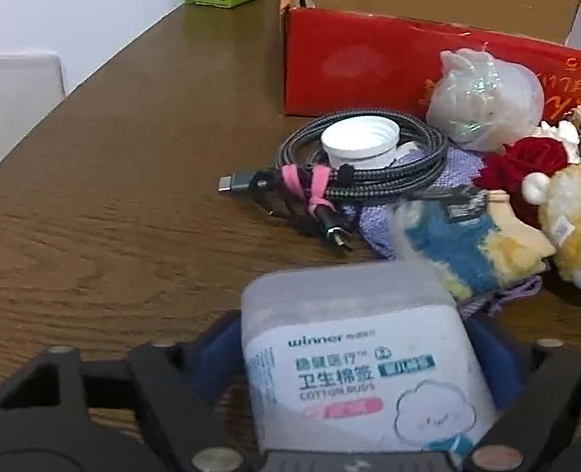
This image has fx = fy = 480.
Along the camera's viewing axis, the surface at (216, 444) is 2.7 in out.
Comparing the surface at (293, 80) and the surface at (188, 305), the smaller distance from the camera belongs to the surface at (188, 305).
The camera's distance to the surface at (131, 335) comes out to 6.7 in.
Measured from the camera, the surface at (494, 161) is 8.5 in away.
The picture puts the surface at (433, 305) at a depth of 4.8 in.
